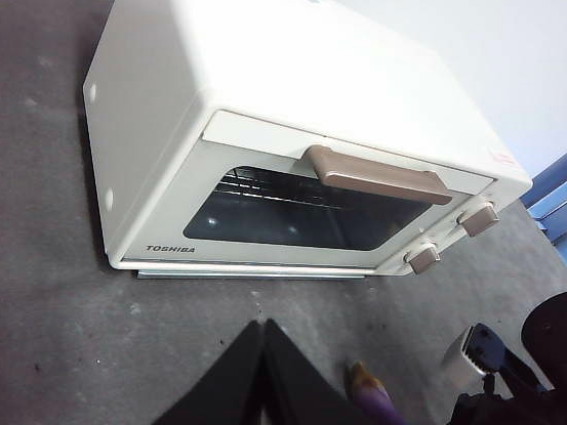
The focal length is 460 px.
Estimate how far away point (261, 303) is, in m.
0.45
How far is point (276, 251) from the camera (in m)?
0.42
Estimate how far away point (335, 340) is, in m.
0.48
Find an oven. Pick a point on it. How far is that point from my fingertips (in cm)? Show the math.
Where the fingertips would meet: at (266, 332), depth ≈ 12.3 cm
Oven: at (266, 97), depth ≈ 27.0 cm
Ahead = object depth - fingertip depth = 27.0 - 12.3 = 14.7 cm
Right of the fingertips ≈ 0.1 cm
Down from the fingertips ≈ -10.1 cm
Distance = √(ahead² + right² + down²) = √(14.7² + 0.1² + (-10.1)²) = 17.8 cm
